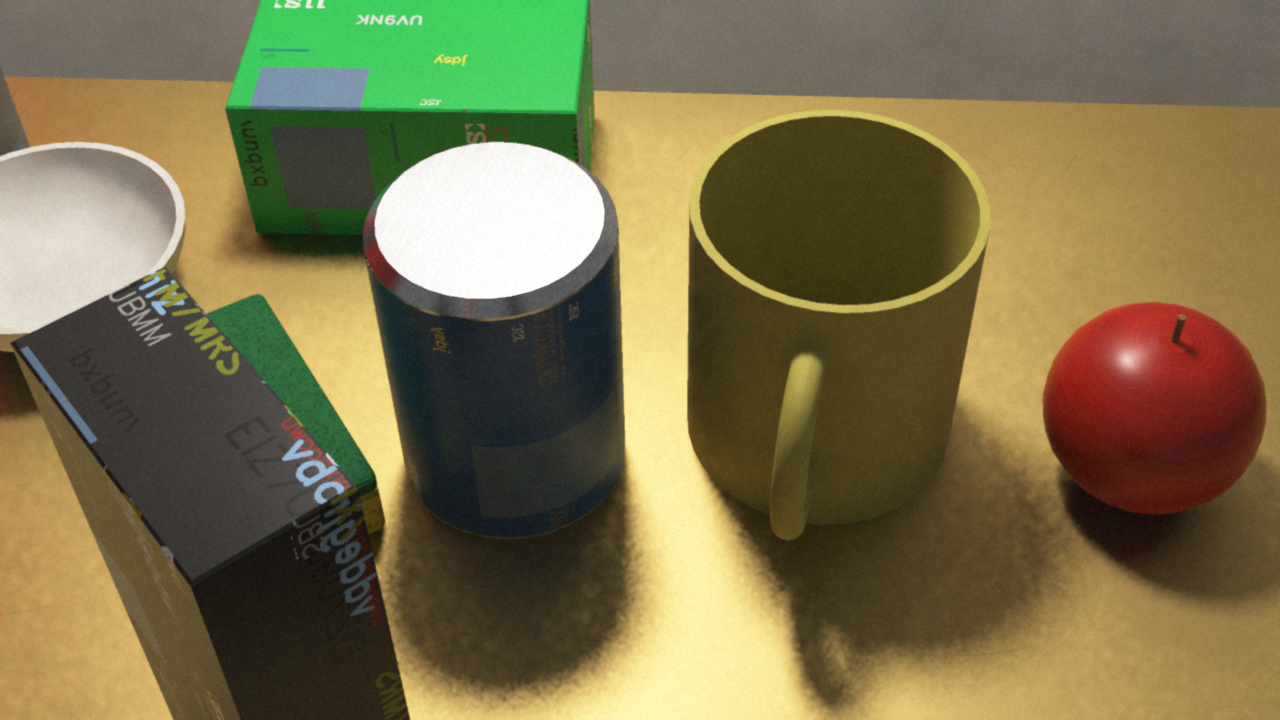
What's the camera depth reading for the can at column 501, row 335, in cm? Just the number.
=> 46.0
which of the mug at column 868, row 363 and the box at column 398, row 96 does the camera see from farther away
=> box
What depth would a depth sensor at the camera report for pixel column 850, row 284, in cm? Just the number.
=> 57.5
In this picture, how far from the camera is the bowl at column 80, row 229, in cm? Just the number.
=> 63.0
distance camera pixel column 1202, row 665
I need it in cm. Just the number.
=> 50.0
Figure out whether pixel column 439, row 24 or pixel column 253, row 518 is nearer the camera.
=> pixel column 253, row 518
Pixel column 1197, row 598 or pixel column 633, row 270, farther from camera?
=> pixel column 633, row 270
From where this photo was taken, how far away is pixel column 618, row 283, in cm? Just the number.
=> 49.0
